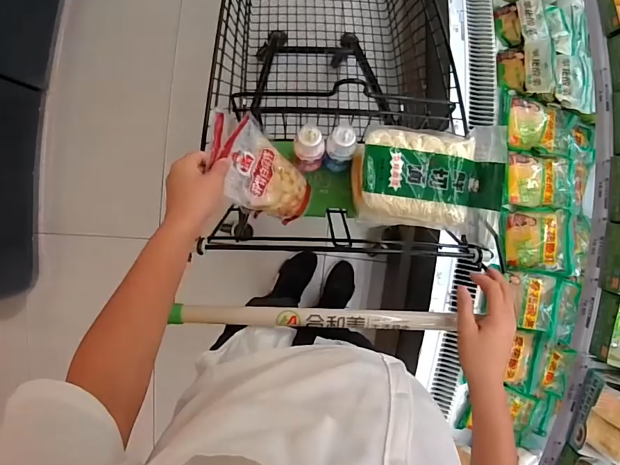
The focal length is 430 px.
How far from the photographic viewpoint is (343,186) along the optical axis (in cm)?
82.6

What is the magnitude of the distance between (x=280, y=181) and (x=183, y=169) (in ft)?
0.625

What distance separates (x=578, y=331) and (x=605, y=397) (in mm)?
156

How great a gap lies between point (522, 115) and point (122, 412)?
3.671 ft

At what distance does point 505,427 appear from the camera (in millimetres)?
466

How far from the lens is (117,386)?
0.385 m

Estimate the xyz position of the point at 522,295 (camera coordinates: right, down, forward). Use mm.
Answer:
(559, 136, 1012)

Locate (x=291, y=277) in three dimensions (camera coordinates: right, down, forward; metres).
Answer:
(-0.065, 0.164, 1.542)

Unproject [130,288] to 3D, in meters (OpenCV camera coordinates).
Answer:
(-0.199, 0.059, 0.447)

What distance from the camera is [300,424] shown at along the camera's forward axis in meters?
0.307

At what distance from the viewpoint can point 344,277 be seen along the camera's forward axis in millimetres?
1535

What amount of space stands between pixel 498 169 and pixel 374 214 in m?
0.230

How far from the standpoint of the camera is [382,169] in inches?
27.22

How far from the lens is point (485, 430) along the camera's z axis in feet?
1.543

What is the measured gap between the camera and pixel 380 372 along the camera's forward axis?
420 millimetres

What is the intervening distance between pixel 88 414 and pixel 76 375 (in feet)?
0.380

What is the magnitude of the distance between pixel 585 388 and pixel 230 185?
78.3cm

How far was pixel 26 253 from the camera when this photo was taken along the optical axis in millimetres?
1529
